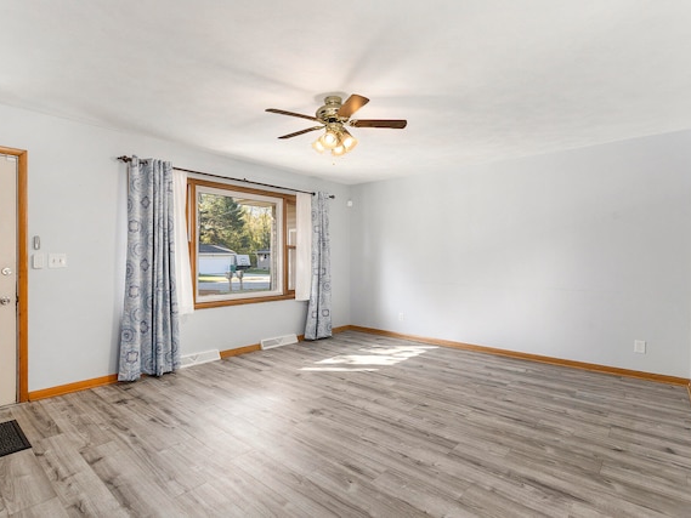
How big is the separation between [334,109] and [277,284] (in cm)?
317

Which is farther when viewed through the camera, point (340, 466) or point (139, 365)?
point (139, 365)

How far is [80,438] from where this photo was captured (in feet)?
8.54

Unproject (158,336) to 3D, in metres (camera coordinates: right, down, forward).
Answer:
(-1.96, 0.81, 3.93)

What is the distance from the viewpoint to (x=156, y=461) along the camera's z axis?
7.63ft

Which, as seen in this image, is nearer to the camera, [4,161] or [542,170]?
[4,161]

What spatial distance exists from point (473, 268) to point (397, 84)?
3167mm

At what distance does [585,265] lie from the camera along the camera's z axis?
4.42 meters

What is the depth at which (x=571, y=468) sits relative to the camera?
7.72ft

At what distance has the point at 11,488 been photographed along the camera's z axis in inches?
80.5

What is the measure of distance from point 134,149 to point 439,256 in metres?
4.09

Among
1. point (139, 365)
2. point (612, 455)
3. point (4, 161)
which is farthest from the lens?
point (139, 365)

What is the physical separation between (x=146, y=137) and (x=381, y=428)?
12.0 feet

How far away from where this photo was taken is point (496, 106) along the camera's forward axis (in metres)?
3.22

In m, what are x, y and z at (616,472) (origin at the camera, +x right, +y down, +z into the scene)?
(1.60, 1.26, 2.33)

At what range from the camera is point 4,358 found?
3.13m

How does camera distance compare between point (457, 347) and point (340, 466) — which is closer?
point (340, 466)

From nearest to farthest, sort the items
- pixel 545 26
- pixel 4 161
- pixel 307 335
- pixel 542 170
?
1. pixel 545 26
2. pixel 4 161
3. pixel 542 170
4. pixel 307 335

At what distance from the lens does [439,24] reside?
209 cm

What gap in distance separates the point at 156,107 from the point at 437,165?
354 centimetres

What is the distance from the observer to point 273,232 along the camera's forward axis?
556 cm

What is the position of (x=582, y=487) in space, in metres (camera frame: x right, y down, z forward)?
(1.31, 1.27, 2.17)

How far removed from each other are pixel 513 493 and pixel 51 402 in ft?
11.9
